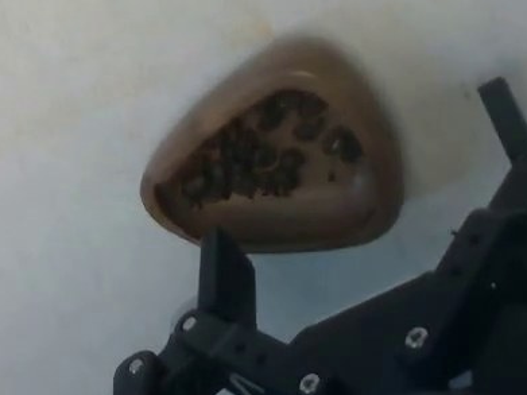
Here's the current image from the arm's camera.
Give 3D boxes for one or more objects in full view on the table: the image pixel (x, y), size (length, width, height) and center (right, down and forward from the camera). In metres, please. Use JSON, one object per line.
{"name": "brown ceramic bowl", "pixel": [293, 150], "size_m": [0.092, 0.070, 0.023], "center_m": [0.001, -0.013, 0.291]}

